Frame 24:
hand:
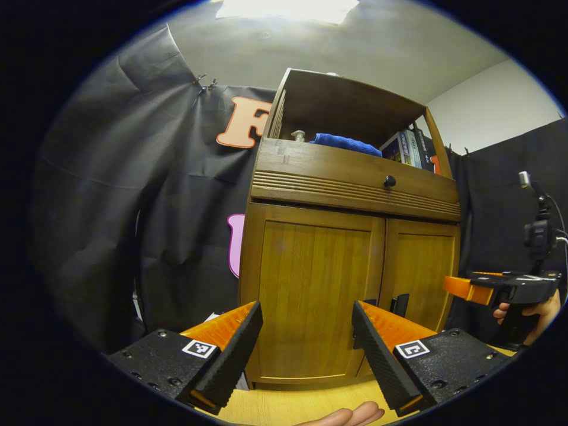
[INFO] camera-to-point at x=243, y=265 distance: 305 millimetres
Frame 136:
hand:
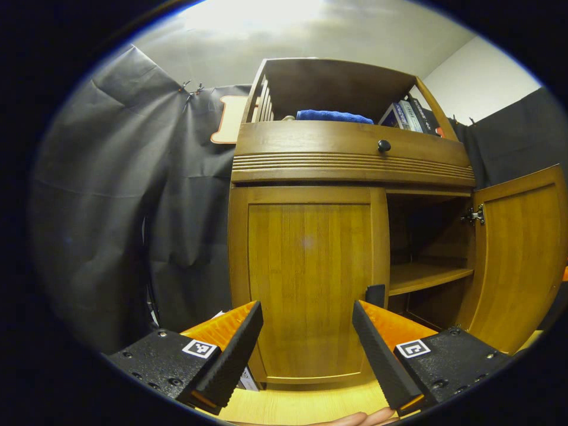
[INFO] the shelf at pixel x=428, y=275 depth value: 324 millimetres
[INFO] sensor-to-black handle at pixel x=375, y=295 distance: 235 millimetres
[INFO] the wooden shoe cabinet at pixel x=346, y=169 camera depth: 293 millimetres
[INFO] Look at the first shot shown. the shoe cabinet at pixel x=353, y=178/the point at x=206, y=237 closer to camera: the shoe cabinet at pixel x=353, y=178
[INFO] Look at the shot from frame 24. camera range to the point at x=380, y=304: 308 millimetres
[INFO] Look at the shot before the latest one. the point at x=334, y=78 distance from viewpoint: 504 millimetres
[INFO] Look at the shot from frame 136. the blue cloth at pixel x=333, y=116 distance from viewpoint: 342 millimetres
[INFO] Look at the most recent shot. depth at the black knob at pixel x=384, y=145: 283 millimetres
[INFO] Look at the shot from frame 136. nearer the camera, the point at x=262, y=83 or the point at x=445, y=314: the point at x=445, y=314
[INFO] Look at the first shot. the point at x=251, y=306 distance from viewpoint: 138 millimetres
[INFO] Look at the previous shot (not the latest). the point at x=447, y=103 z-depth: 1091 millimetres
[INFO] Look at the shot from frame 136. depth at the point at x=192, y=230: 635 millimetres
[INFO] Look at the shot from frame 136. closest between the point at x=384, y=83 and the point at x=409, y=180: the point at x=409, y=180
